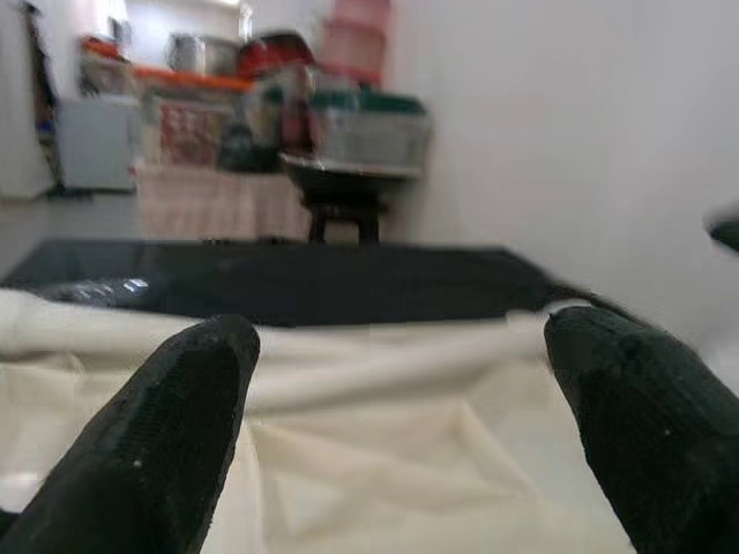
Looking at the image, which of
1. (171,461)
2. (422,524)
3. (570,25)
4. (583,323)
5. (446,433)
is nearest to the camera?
(171,461)

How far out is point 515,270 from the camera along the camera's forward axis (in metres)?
0.845

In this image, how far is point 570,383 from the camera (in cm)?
8.8

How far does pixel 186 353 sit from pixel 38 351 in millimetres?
350

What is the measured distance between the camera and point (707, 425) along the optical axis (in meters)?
0.062

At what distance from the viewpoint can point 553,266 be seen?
852mm

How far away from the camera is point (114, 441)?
2.39 inches

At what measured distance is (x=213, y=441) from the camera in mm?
77

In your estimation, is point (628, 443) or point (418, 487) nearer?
point (628, 443)

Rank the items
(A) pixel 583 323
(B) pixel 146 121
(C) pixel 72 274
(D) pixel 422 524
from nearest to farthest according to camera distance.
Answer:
(A) pixel 583 323 → (D) pixel 422 524 → (C) pixel 72 274 → (B) pixel 146 121

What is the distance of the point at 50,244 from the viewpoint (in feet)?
2.245

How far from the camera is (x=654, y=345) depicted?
0.243 feet

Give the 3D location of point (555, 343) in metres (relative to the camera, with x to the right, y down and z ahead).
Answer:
(0.036, 0.014, 0.095)

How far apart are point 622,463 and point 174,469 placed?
6.7 centimetres

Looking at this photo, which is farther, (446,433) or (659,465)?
(446,433)

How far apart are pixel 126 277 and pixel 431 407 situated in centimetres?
42.1

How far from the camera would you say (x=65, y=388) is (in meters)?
0.335

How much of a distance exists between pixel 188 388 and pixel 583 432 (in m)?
0.067

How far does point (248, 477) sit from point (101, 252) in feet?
1.720

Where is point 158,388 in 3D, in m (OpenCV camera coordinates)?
(-0.032, 0.017, 0.069)

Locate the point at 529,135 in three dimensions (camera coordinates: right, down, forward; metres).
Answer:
(0.292, -0.265, 0.902)

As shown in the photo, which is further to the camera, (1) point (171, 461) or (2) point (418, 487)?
(2) point (418, 487)
